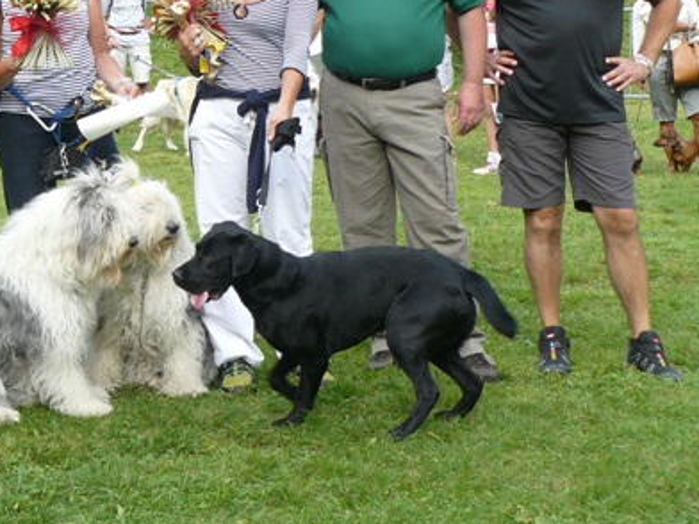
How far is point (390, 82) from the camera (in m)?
6.52
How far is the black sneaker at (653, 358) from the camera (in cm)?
645.0
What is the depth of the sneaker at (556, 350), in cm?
668.6
